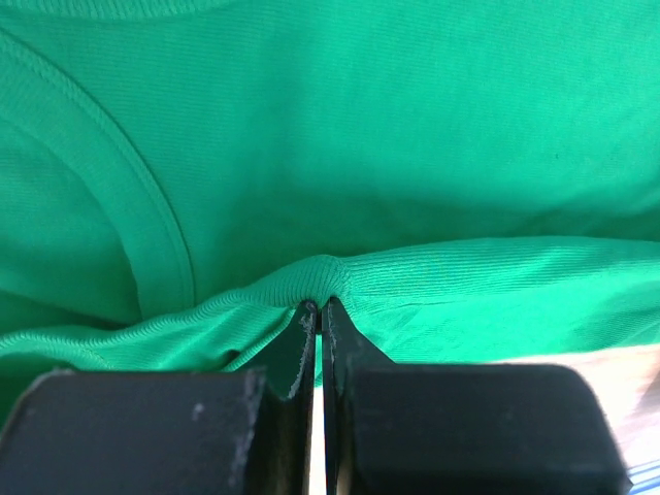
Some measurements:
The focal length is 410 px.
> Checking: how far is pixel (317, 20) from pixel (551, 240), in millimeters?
about 161 millimeters
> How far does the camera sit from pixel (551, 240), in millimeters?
about 215 millimeters
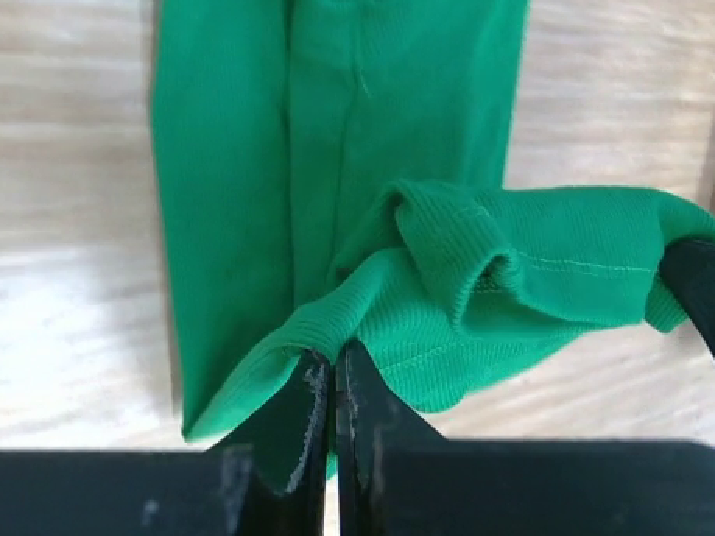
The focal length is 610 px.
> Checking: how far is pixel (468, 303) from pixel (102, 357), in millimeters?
about 140 millimeters
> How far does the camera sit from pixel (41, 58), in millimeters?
about 184 millimeters
